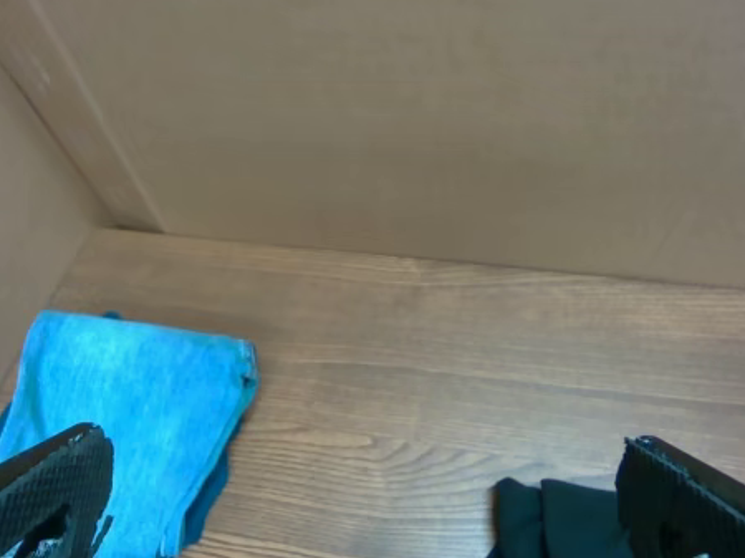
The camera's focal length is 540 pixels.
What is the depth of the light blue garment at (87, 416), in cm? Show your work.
True span ≈ 21.6 cm
Opposite edges: (17, 388), (212, 467)
Apparent span = √((212 − 17)² + (467 − 388)²) = 210 px
Depth = focal length × true span / apparent span = 540 × 21.6 / 210 = 55.5 cm
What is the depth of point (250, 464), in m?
0.594
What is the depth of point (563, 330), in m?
0.669
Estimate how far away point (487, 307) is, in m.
0.695
